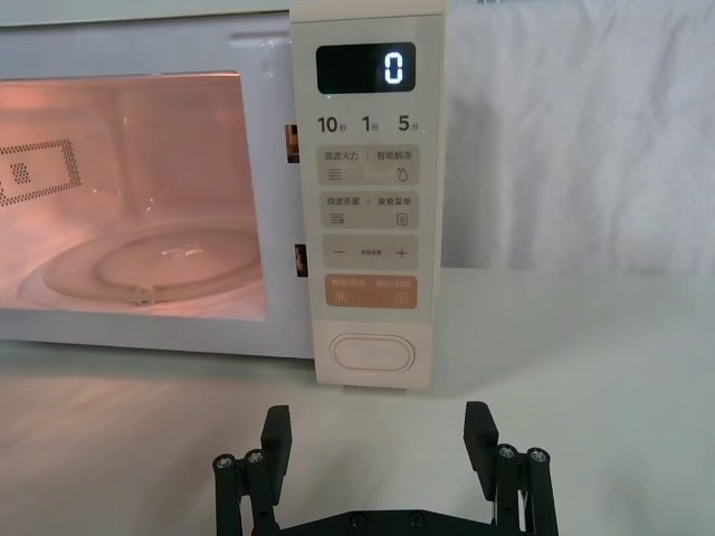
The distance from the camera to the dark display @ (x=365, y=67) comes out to 0.23 metres.
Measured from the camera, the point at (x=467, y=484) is 0.25 metres away.
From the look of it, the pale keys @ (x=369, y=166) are 0.25 metres from the camera.
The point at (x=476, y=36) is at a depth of 0.52 metres.
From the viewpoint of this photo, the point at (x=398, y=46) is 0.23 metres away.
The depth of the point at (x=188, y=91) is 0.53 metres.
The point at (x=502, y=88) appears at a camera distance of 0.54 metres.
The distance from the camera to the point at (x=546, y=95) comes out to 0.53 metres.
